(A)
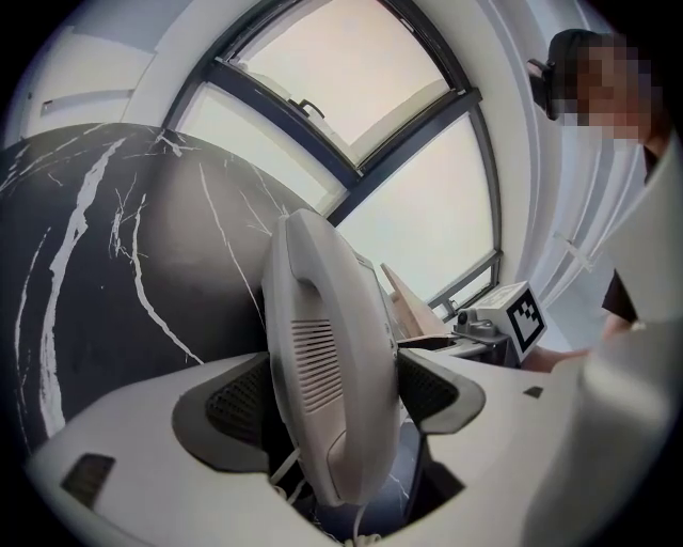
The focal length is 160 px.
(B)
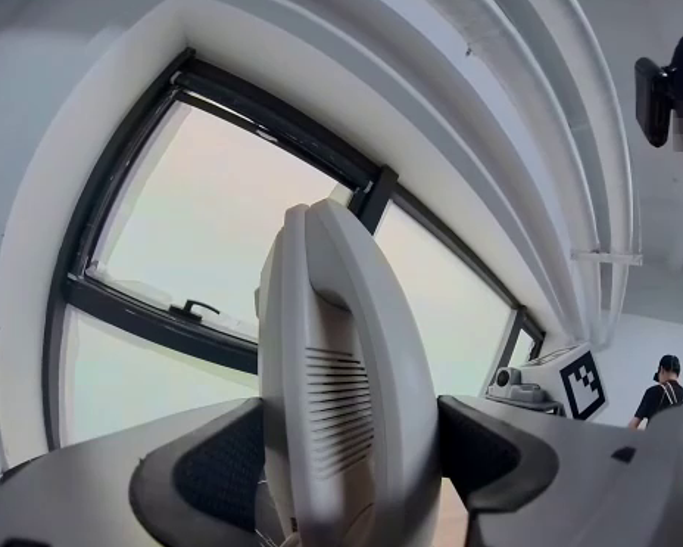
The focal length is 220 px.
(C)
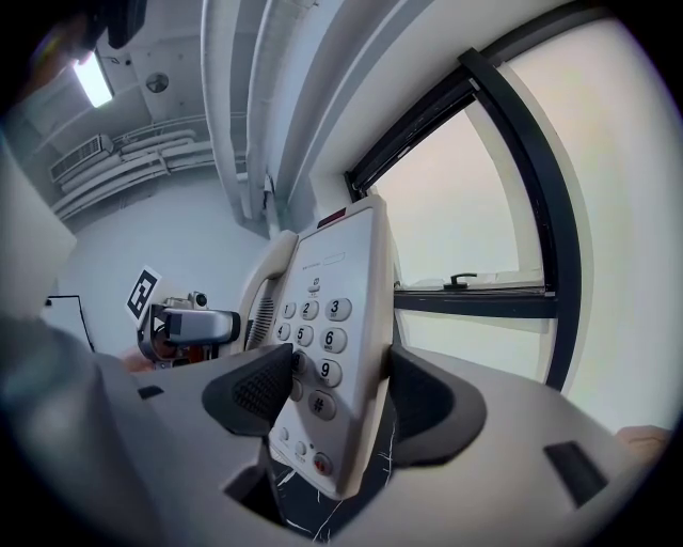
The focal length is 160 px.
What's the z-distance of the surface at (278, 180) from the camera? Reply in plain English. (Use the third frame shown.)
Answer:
Looking through the camera, the surface at (278, 180) is about 118.3 centimeters away.
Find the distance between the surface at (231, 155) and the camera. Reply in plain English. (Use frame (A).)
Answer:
The camera sees the surface at (231, 155) at a depth of 30.4 centimeters.
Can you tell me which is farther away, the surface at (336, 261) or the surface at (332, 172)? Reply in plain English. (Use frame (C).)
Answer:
Given the surface at (336, 261) and the surface at (332, 172), the farther one from the lens is the surface at (332, 172).
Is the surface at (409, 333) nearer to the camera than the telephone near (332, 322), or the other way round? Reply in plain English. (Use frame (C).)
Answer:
Of the surface at (409, 333) and the telephone near (332, 322), the one nearer the lens is the telephone near (332, 322).
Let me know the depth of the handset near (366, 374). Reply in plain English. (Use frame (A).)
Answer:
By my estimate, the handset near (366, 374) is 7.9 centimeters from the camera.
